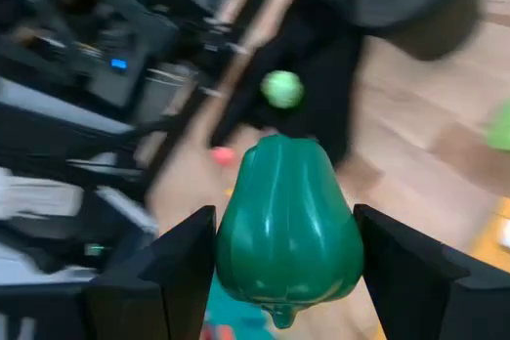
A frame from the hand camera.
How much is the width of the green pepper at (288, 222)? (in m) Approx. 0.042 m
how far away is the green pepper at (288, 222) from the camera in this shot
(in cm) Approx. 8.7 cm
